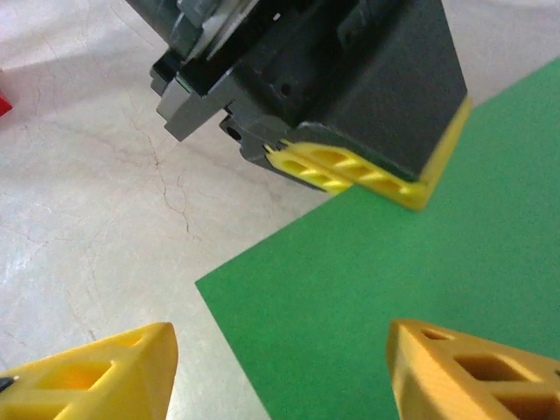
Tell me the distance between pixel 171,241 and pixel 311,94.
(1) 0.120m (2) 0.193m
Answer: 1
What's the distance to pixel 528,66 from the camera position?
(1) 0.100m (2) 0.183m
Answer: 2
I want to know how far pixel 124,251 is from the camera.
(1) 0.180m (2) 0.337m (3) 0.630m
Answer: 1
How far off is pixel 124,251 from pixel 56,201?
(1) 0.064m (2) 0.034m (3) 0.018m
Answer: 1
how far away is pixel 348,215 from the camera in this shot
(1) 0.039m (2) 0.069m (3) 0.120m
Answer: 3
